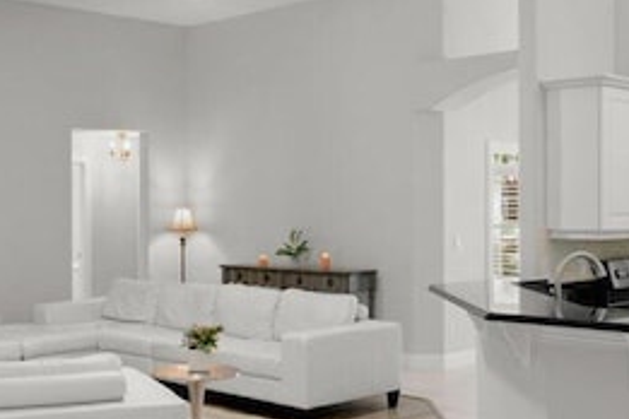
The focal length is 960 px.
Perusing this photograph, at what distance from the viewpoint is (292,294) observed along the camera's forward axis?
7.43 meters

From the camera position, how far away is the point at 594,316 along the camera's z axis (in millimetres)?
3574

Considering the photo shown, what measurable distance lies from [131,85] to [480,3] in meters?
3.74

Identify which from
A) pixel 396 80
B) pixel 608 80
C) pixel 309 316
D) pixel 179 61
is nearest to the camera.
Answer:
pixel 608 80

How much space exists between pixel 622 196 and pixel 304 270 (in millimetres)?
4356

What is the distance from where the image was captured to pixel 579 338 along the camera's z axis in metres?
3.53

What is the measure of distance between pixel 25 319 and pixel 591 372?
270 inches

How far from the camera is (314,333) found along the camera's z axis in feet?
21.5

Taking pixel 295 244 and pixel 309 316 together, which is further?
pixel 295 244

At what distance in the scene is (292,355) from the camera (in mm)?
6451

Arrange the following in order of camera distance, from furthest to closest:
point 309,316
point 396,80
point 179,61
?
point 179,61, point 396,80, point 309,316

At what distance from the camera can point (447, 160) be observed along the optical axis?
28.5ft

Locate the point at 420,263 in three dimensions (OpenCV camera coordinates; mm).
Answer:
(930, 478, 8580)

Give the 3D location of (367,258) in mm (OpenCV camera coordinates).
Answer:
(480, 454, 8904)

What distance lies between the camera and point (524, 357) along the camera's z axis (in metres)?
3.88

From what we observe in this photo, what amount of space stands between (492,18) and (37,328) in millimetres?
4997

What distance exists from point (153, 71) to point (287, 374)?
496 centimetres

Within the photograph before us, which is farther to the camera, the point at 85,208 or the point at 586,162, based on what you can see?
the point at 85,208

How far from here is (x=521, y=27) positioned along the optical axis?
498 cm

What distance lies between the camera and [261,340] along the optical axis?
7.38 m

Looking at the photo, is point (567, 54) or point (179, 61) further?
point (179, 61)

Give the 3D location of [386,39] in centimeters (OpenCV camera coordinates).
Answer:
(65, -154, 875)

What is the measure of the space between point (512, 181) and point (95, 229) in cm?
494
